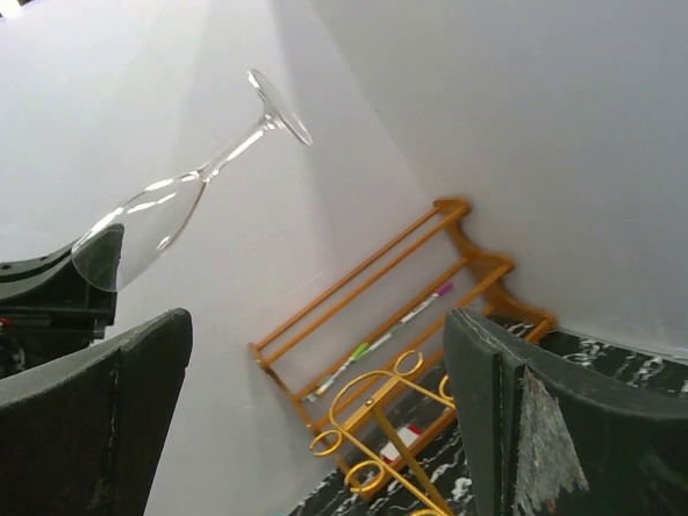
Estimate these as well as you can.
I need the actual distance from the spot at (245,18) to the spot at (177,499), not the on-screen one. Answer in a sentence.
The segment joining the spot at (245,18) and the spot at (177,499) has a length of 34.8 in.
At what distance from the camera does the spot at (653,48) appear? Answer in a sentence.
Along the camera's viewing axis, the spot at (653,48) is 18.8 in out.
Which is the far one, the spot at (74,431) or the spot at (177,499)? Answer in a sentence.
Comparing how far the spot at (74,431) and the spot at (177,499) are from the camera, the farther is the spot at (177,499).
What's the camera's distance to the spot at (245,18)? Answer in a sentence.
The spot at (245,18) is at a depth of 31.9 in.
